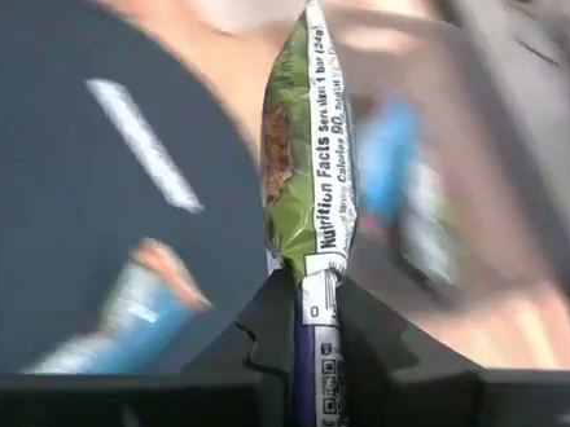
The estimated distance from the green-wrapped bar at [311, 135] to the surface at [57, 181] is 18.3 centimeters.
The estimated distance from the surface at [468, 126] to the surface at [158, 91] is 23.1 centimeters.
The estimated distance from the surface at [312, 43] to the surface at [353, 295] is 6.4 centimeters.
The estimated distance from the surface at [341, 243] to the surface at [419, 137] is 26.0 centimeters.
